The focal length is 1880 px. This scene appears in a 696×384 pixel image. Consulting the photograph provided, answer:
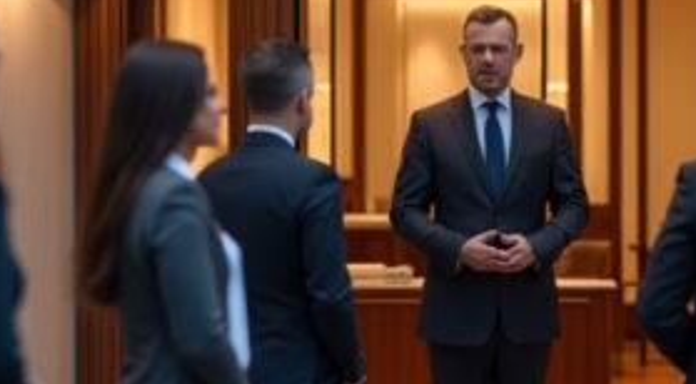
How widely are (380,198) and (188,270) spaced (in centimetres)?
879

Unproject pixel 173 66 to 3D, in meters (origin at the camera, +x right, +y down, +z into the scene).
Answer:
(-0.30, -0.22, 3.28)

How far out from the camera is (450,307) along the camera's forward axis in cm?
572

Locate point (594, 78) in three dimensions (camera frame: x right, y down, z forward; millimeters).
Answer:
(1909, -881, 14501)

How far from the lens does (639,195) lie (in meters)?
14.5

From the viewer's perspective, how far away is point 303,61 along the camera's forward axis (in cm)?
416

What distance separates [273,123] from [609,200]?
409 inches

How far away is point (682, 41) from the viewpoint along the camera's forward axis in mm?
14585

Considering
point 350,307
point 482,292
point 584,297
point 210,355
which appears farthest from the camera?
point 584,297

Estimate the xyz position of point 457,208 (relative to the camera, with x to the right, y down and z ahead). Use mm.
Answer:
(337, 50, 5782)

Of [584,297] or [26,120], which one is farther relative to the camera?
[584,297]

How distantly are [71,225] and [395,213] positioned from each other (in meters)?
1.68

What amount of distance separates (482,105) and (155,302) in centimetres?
271

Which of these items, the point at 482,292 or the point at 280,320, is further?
the point at 482,292

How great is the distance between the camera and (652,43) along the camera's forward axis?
1459 centimetres

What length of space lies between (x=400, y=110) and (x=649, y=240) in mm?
3342

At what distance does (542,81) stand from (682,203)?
714 cm

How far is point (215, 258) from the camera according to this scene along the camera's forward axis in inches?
129

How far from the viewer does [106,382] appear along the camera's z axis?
702cm

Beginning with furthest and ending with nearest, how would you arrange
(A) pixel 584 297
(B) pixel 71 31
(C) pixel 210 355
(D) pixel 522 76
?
1. (D) pixel 522 76
2. (A) pixel 584 297
3. (B) pixel 71 31
4. (C) pixel 210 355

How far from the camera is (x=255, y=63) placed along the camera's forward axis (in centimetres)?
408

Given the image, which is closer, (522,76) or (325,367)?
(325,367)

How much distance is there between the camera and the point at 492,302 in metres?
5.71
